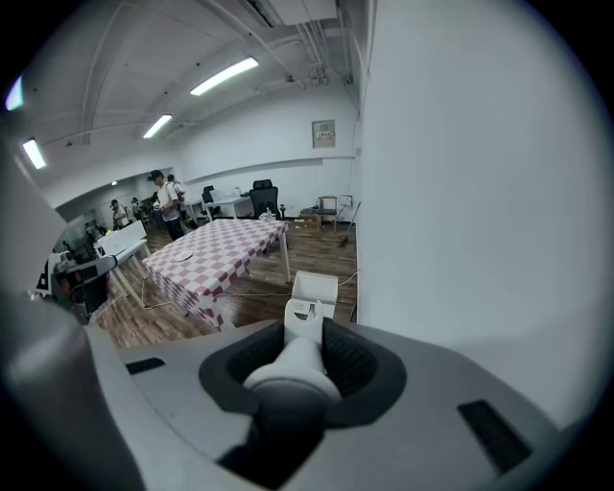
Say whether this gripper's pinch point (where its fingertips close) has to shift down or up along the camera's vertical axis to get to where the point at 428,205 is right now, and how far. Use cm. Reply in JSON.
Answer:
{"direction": "up", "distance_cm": 16.0}

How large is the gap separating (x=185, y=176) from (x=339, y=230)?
5.030 metres

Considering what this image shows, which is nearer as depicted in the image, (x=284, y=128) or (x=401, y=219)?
(x=401, y=219)

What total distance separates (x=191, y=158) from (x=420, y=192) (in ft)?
17.773

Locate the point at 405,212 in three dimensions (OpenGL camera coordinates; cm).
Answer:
(34.6, 12.8, -44.0)

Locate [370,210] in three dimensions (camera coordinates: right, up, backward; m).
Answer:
(0.573, 0.342, -1.196)

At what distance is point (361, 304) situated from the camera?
1.114 meters

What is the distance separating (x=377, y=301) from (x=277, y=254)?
1.804m

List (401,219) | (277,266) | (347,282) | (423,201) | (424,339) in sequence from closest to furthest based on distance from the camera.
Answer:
(424,339)
(423,201)
(401,219)
(347,282)
(277,266)

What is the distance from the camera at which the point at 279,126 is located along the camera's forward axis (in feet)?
8.154

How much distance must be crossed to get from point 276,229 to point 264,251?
1.244 m

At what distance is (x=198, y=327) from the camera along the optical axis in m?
1.156

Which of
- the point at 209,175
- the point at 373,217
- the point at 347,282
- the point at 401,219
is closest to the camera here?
the point at 401,219

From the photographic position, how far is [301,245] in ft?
8.117

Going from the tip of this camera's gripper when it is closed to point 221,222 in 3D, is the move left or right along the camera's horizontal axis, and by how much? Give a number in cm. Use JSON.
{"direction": "left", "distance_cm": 95.4}

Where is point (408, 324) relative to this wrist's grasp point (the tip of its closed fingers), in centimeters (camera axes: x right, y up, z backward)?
(28.4, -15.1, -21.3)

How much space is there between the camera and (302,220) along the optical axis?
10.580 feet

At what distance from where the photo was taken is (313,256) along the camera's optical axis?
2176 mm

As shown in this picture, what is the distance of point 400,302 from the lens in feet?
1.316

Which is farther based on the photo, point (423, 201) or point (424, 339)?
point (423, 201)

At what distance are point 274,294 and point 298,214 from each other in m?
2.298

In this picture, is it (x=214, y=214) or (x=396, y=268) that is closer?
(x=396, y=268)

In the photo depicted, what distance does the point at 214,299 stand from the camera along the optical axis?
0.649 meters

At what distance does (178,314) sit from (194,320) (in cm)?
28.5

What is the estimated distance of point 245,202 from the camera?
11.118ft

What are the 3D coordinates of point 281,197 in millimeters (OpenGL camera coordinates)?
(-570, 1237, -3301)

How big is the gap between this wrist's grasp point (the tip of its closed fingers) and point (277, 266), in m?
1.952
